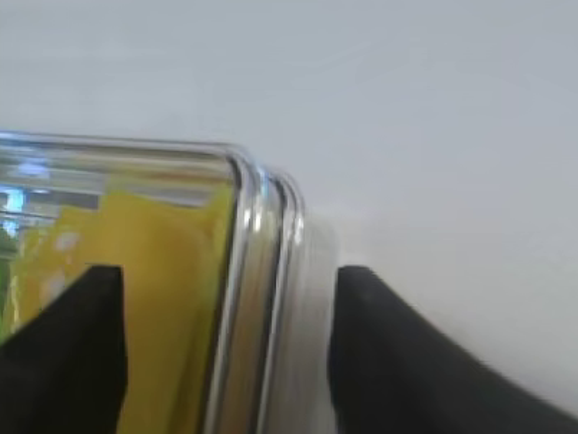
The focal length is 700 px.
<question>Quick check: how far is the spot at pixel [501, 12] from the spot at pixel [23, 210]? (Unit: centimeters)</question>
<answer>about 14.6cm</answer>
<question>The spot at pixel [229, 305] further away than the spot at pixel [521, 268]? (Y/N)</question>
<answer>N</answer>
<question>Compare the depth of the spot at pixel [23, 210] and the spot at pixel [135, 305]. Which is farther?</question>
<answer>the spot at pixel [23, 210]</answer>
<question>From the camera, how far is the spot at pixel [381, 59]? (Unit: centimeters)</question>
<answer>about 20.1cm</answer>
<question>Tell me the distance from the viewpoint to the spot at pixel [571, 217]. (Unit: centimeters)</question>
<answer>about 17.8cm</answer>
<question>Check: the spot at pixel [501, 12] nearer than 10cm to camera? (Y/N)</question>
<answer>N</answer>
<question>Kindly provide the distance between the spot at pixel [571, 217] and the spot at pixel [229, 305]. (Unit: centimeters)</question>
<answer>about 9.2cm</answer>
